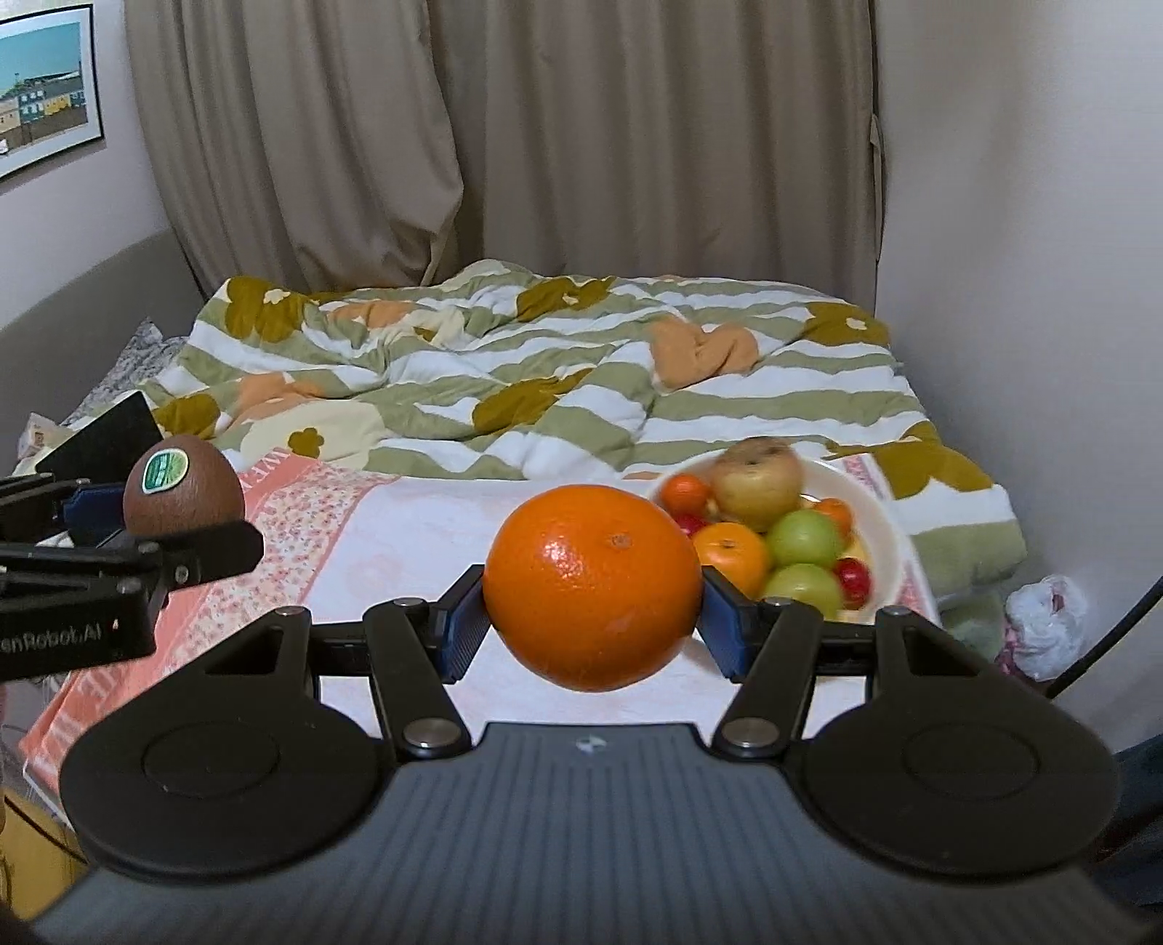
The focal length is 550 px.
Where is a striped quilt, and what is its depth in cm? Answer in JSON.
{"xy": [494, 372], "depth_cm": 100.8}
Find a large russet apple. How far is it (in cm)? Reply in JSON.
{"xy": [757, 480], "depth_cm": 36.7}
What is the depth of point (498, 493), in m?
0.48
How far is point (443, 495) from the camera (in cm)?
47.5
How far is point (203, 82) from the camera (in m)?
1.02
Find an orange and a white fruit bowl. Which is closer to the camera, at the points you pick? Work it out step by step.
Orange: at (591, 576), depth ~ 11.3 cm
White fruit bowl: at (886, 546), depth ~ 34.8 cm
Comparison: 11.3 < 34.8
Closer: orange
